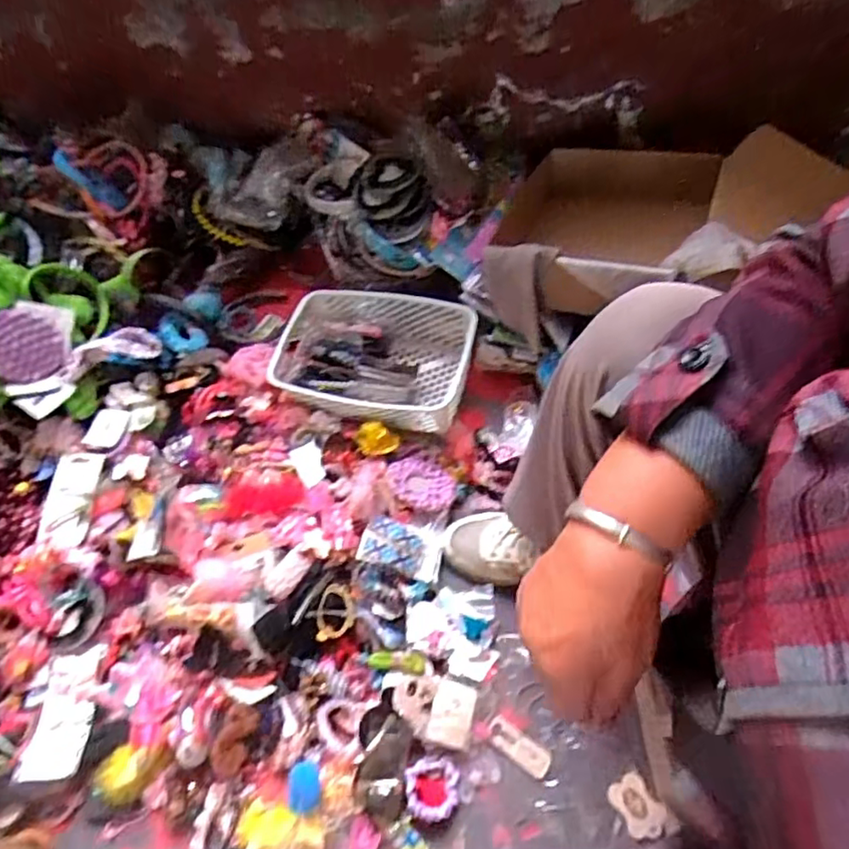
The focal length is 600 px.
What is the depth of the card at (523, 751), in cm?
69.4
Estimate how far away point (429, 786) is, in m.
0.662
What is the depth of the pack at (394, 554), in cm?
78.8
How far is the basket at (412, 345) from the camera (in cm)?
94.5
